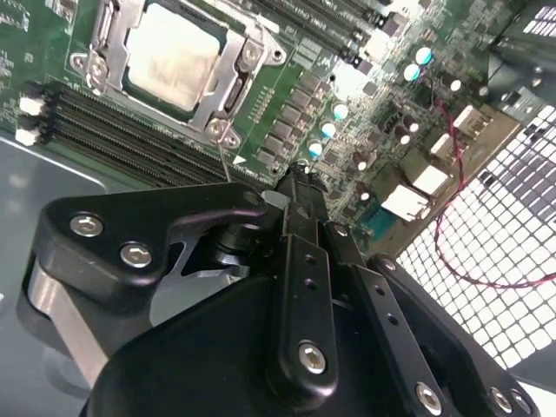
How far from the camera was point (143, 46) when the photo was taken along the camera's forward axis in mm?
175

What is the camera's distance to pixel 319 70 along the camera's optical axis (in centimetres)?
18.7

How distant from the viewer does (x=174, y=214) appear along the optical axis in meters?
0.086

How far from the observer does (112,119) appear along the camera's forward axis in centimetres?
20.3

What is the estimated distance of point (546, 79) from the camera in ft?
0.517

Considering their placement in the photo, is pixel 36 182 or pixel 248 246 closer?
pixel 248 246

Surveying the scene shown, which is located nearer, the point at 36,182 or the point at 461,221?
the point at 461,221

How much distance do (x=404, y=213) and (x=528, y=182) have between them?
0.211ft

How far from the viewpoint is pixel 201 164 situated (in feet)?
0.716

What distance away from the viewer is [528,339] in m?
0.120

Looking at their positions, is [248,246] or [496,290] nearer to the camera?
[248,246]

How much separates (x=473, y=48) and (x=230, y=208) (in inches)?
6.41

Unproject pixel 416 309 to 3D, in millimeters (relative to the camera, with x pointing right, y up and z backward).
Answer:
(41, -30, -101)

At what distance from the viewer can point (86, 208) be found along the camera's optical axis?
0.074 metres

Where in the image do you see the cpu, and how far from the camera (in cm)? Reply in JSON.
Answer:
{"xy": [178, 56], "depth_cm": 17.8}

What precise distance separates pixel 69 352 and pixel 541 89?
0.687 ft

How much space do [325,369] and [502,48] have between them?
189 mm

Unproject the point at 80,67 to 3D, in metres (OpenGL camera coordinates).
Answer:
(-0.108, 0.077, -0.189)
